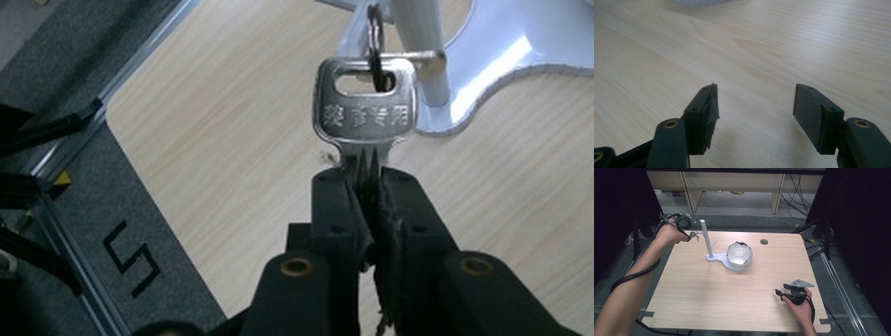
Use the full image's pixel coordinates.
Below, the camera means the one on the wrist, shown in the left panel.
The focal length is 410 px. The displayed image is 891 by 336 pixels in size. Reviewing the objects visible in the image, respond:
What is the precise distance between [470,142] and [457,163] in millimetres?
18

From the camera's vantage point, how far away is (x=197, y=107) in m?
0.383

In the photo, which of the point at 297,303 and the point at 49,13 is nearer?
the point at 297,303

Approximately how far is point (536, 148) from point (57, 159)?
54.17 inches

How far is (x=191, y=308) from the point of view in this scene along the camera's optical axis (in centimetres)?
107.9

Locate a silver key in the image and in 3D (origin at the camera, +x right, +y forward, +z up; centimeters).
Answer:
(363, 115), at (1.7, 10.4, 1.3)

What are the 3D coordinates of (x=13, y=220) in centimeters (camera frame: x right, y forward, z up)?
(-89.4, 136.4, -16.6)

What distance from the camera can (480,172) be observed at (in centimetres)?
28.2

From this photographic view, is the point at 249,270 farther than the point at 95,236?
No

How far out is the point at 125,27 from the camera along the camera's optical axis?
1294mm

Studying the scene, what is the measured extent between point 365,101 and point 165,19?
4.179 feet

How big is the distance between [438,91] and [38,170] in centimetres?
139.9

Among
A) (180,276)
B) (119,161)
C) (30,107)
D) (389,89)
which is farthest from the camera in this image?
(30,107)

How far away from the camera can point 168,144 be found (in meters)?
0.390

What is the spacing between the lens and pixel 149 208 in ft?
3.824

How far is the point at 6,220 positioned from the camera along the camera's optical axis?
4.523 ft

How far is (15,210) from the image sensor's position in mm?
1346

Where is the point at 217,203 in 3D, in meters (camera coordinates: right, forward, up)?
(-0.068, 0.362, -0.030)
